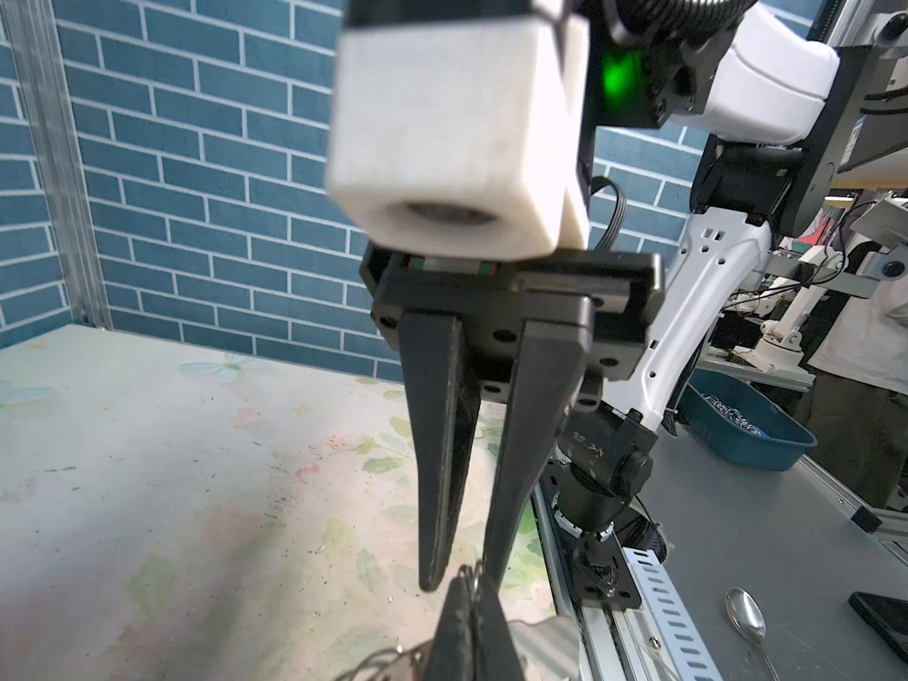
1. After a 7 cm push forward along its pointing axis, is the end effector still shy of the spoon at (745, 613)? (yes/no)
yes
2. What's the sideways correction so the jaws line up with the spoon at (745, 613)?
right: 10.6 in
